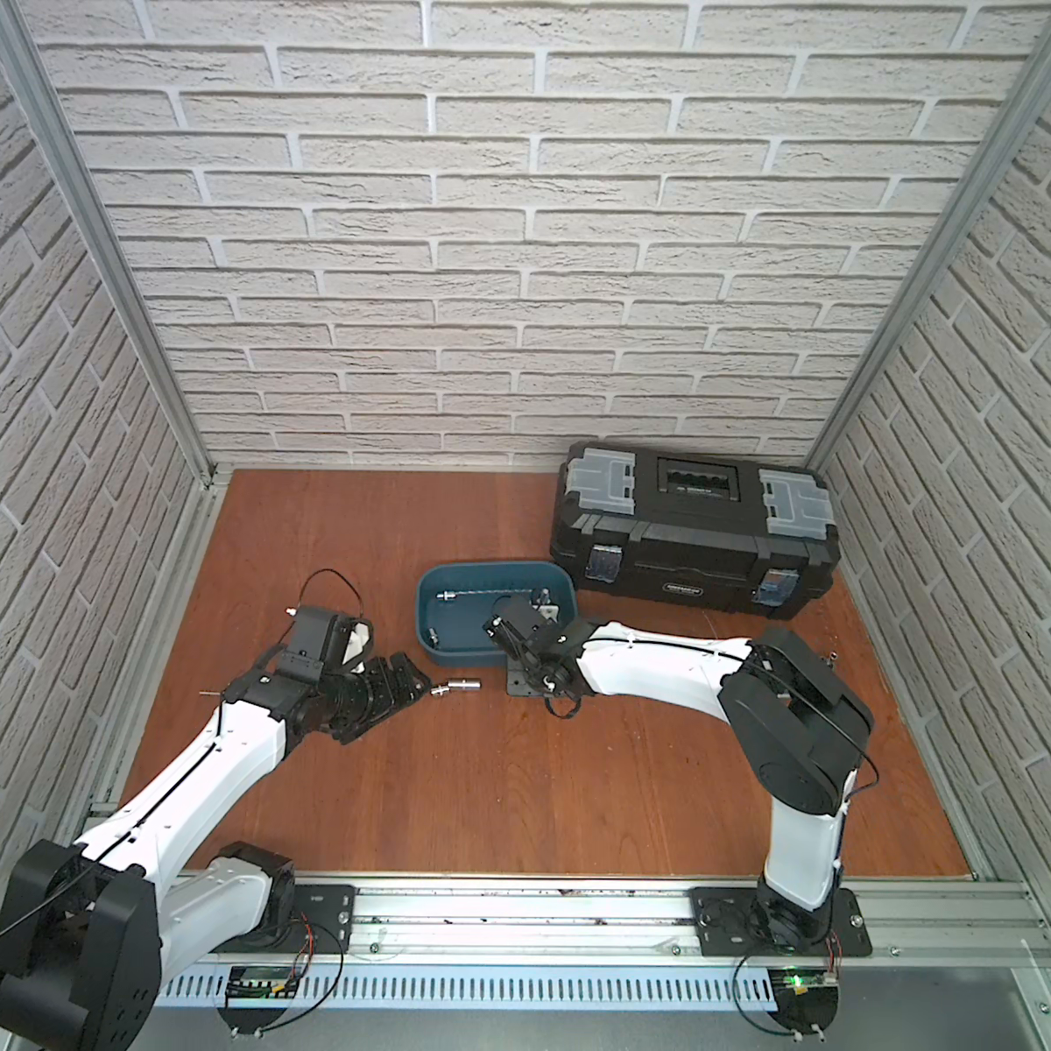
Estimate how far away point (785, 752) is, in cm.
48.6
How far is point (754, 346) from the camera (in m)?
1.059
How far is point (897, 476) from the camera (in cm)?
102.1
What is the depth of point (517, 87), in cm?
77.1
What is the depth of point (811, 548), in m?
0.899
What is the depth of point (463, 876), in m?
0.803
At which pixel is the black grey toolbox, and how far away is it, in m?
(765, 525), 0.918 m
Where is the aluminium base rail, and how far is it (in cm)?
(412, 941), 74.9 cm
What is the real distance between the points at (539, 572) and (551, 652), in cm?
32.2
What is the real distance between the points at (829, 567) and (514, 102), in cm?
74.8
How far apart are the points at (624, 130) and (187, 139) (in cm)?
56.2
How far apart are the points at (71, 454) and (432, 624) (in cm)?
55.9
